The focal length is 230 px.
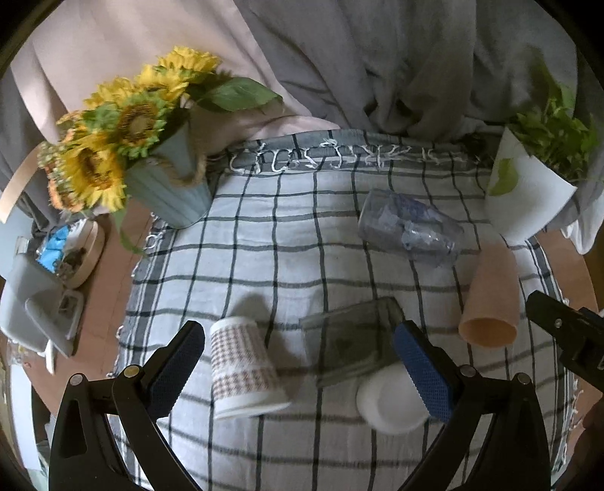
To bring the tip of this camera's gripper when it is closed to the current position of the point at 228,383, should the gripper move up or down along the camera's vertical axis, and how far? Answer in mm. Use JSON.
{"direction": "down", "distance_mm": 73}

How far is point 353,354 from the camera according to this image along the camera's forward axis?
0.741ft

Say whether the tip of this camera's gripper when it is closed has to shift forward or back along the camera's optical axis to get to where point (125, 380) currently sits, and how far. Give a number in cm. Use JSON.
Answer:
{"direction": "back", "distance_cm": 7.4}

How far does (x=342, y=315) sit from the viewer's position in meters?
0.250

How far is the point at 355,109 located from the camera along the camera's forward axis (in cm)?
31.0

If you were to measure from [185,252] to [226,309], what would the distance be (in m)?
0.126

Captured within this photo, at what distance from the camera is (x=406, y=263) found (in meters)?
0.271

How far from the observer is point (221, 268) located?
12.13 inches

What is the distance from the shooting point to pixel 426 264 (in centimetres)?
26.6

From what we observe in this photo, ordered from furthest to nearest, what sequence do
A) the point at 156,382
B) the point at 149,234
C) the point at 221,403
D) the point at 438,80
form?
the point at 149,234, the point at 438,80, the point at 221,403, the point at 156,382

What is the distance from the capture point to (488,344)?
0.619 feet

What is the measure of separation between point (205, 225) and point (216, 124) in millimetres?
177

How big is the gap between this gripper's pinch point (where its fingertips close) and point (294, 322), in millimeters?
131

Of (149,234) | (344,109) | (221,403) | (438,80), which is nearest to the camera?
(221,403)

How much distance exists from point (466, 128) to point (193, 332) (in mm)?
513

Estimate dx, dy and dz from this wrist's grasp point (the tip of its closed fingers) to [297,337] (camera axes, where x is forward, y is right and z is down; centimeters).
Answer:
(11.5, -0.1, 5.4)

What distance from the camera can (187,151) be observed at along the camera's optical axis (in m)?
0.266

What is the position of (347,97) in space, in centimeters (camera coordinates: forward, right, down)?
(29.1, 7.4, -24.4)

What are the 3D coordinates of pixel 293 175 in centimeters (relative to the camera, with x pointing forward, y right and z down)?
(38.2, -0.9, -14.0)

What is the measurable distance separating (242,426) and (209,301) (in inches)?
6.40

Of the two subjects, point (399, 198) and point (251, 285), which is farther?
point (251, 285)

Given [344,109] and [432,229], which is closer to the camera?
[432,229]

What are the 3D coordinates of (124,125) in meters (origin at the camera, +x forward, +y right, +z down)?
(0.152, -0.172, -0.128)

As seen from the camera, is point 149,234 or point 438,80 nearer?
point 438,80

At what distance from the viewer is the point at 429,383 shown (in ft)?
0.225

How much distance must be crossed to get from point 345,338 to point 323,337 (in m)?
0.024

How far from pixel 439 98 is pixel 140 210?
0.609 meters
